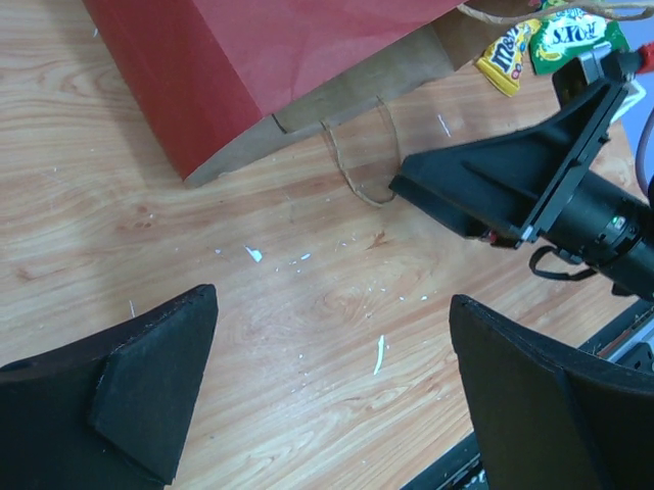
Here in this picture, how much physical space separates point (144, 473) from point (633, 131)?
0.78m

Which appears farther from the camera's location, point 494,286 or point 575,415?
point 494,286

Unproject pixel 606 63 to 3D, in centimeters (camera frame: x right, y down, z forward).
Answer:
(18.7, -12.7, 27.0)

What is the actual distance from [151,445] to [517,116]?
0.52 metres

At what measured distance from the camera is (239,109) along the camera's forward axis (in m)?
0.20

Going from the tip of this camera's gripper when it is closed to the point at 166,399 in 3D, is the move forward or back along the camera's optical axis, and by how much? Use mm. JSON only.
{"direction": "back", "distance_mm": 43}

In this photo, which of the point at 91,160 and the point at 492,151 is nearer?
the point at 492,151

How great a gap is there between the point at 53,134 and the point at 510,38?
482 mm

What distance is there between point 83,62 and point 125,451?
28.2cm

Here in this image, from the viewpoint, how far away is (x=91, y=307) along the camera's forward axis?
25.2cm

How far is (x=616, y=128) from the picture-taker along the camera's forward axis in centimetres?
60.4

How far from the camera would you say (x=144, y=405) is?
95 mm

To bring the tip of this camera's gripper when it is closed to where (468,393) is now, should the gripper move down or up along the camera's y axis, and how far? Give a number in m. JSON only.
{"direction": "down", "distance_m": 0.028}

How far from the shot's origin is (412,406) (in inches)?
13.89

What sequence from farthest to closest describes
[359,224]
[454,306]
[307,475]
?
1. [359,224]
2. [307,475]
3. [454,306]

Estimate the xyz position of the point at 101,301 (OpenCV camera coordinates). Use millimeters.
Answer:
(-149, 34, 255)

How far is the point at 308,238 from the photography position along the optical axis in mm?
331

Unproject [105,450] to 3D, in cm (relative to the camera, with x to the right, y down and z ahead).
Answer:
(-4.6, 4.1, 7.9)

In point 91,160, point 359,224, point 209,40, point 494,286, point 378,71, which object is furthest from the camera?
point 494,286

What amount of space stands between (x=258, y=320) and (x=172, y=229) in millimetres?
91

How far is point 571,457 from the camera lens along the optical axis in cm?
7.2

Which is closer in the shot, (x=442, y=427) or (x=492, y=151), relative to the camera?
(x=492, y=151)

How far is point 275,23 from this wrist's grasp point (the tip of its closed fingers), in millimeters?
141

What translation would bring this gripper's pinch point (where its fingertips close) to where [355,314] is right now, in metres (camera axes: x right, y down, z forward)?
(0.019, 0.038, 0.191)

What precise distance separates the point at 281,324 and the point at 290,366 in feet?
0.11

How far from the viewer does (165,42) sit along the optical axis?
211 mm

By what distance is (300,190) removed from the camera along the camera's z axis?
1.098ft
